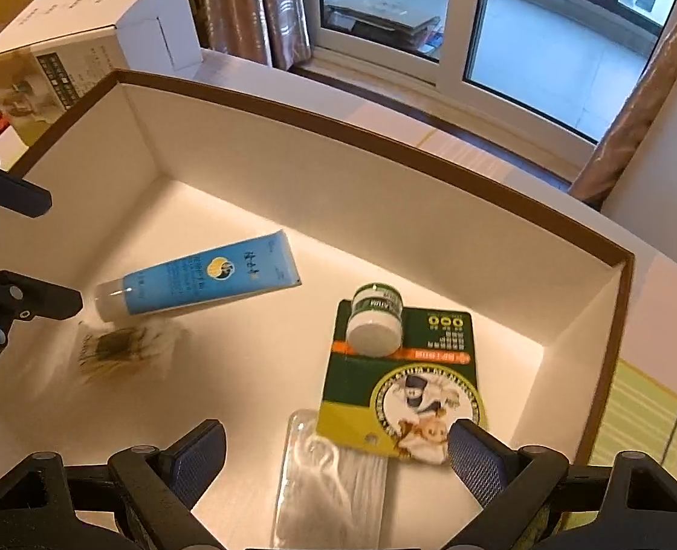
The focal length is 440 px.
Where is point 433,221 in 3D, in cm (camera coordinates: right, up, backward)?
(5.1, 3.0, -24.2)

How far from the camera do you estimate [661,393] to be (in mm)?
258

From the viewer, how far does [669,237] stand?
1.786 feet

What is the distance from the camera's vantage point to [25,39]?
28.9cm

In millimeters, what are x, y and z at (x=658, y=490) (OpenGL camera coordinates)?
(64, -40, -64)

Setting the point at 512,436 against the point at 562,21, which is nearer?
the point at 512,436

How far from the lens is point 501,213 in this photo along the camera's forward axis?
20.8 cm

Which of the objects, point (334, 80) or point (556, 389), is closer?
point (556, 389)

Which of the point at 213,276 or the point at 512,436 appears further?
the point at 213,276

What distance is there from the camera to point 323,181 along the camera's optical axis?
0.262m

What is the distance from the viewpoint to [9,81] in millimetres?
313

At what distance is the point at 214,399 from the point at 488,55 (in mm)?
1852

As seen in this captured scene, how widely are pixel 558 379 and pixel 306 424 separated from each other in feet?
0.463

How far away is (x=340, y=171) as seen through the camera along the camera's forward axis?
248 mm

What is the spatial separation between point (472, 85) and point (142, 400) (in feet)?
4.943

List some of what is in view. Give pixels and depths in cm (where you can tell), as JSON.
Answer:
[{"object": "clear plastic pack", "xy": [327, 492]}, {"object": "small white jar", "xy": [375, 323], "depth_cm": 24.6}, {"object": "green chequered cloth", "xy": [654, 432], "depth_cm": 24.4}, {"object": "blue tube", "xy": [207, 277], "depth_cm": 29.3}]

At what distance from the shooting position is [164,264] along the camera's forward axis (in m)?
0.294

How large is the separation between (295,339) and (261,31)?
1.398 meters
